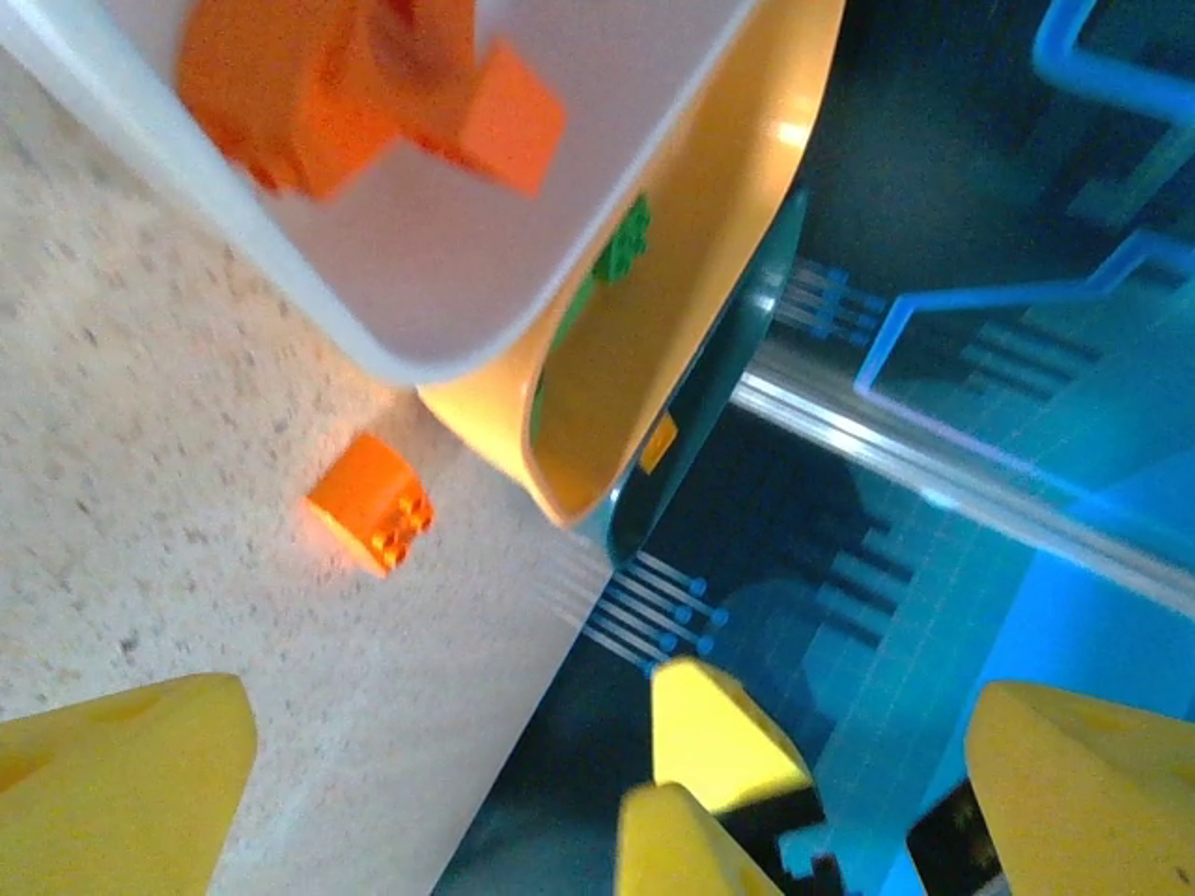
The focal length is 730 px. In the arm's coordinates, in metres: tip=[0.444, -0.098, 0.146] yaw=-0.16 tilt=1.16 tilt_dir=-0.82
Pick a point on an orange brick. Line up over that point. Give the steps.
Orange brick: pixel (370, 501)
Where the gripper would land: left of the image
Gap right in the image ≈ 0.038 m
Gap up in the image ≈ -0.133 m
Image right, in the arm's axes = (cos(yaw), sin(yaw)) = (cos(-0.16), sin(-0.16)) = (0.987, -0.159)
Image up, in the arm's axes = (-sin(yaw), cos(yaw)) = (0.159, 0.987)
Move = gap right × image right + gap up × image up = 0.038 × (0.987, -0.159) + (-0.133) × (0.159, 0.987) = (0.016, -0.137) m
Goal = tip + move = (0.444, -0.098) + (0.016, -0.137) = (0.460, -0.235) m
Distance to move = √(0.016² + (-0.137)²) = 0.138 m
Lined up before the move (within 0.02 m)? 0.138 ≥ 0.02, so no
